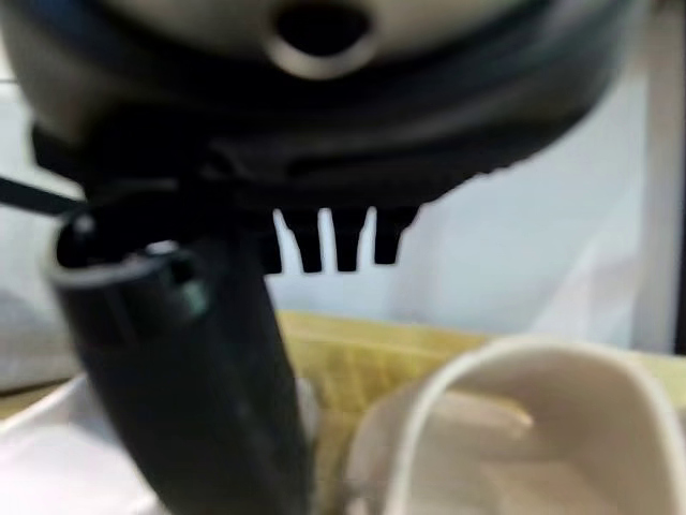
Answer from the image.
> What's the distance to the surface at (481, 384) from the camera position, in centimeters?
13.3 cm.
> What's the distance to the surface at (243, 349) from the camera position, in centimeters?
6.1 cm.
> What's the distance to the surface at (353, 414) from the camera position, in centimeters?
23.6 cm.
> What's the distance to the surface at (276, 441) from the camera position, in centimeters?
6.8 cm.
